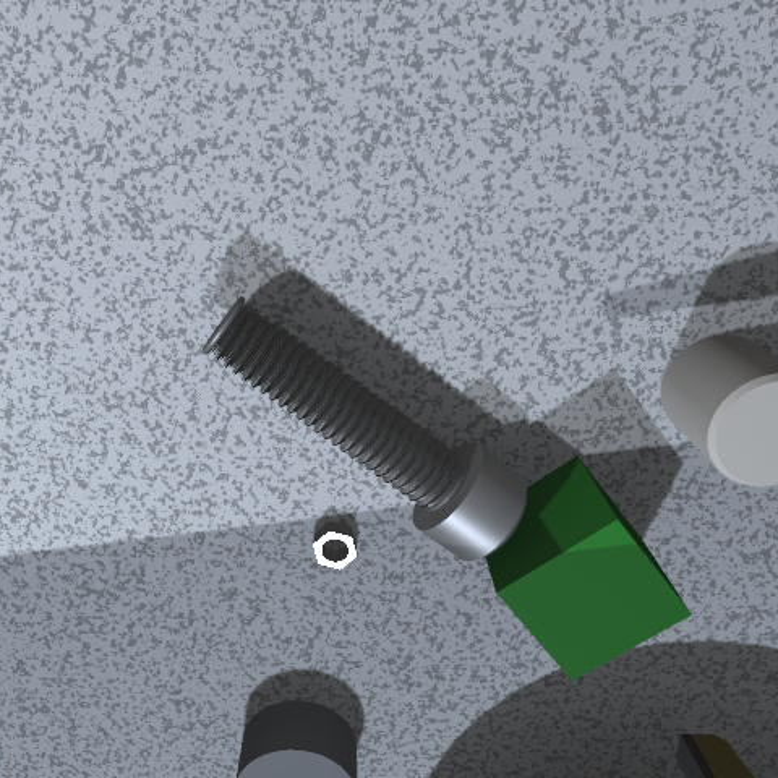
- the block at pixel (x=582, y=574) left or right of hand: right
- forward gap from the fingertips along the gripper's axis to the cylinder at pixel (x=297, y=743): 113 mm
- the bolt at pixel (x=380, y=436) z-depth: 217 mm
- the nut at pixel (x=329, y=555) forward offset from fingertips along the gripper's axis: 130 mm
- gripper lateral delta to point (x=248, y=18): 19 mm left
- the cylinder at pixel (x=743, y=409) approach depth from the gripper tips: 95 mm
